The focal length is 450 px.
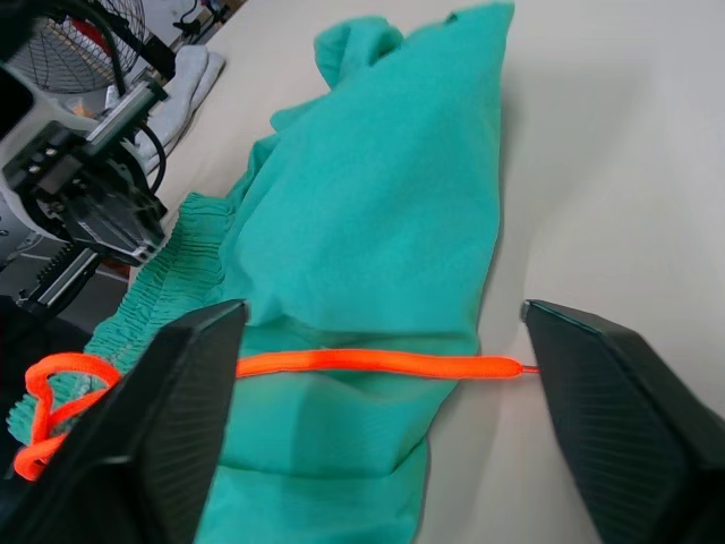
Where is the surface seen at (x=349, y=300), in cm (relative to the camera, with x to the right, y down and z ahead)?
(-0.4, 0.9, 12.8)

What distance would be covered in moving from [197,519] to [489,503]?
0.072 meters

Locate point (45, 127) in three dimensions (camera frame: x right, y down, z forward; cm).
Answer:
(-13.8, -6.2, 19.1)

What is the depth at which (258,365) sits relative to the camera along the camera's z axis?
5.24 inches

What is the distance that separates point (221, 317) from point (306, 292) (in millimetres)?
47

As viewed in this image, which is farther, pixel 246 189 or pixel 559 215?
pixel 246 189

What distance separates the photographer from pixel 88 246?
18.7cm

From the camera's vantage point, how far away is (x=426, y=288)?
12.9 centimetres

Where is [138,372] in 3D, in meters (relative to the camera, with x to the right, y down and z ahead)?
(-0.033, 0.015, 0.066)

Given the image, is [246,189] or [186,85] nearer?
[246,189]

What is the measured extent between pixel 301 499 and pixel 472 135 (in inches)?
4.50

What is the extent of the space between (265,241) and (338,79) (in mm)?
120

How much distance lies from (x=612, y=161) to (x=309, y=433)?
5.18 inches

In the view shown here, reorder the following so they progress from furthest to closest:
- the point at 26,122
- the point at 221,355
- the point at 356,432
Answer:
the point at 26,122
the point at 356,432
the point at 221,355

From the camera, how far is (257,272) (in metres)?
0.147

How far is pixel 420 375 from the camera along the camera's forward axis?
0.398 feet

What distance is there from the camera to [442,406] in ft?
0.437

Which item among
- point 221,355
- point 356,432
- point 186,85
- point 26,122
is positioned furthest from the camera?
point 186,85

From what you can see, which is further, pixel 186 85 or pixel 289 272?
pixel 186 85

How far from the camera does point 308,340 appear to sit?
0.138 meters

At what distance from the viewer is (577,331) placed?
0.079 m

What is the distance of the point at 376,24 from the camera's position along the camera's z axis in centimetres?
19.7

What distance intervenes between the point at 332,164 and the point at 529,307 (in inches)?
2.94
